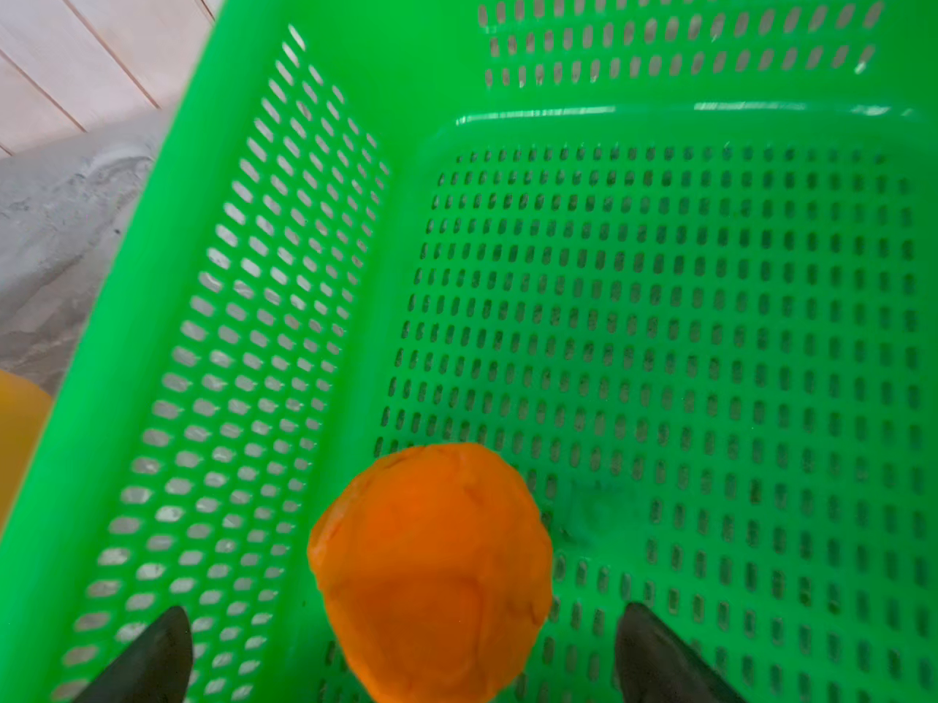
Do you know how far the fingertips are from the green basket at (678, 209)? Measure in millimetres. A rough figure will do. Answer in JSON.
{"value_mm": 163}

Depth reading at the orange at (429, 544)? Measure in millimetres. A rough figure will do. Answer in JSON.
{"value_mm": 115}

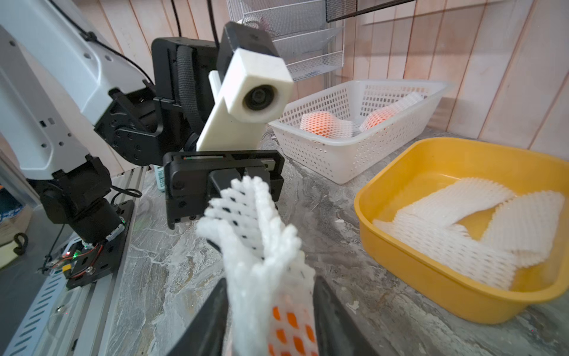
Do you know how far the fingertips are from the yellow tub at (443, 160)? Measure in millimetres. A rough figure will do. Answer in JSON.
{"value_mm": 378}

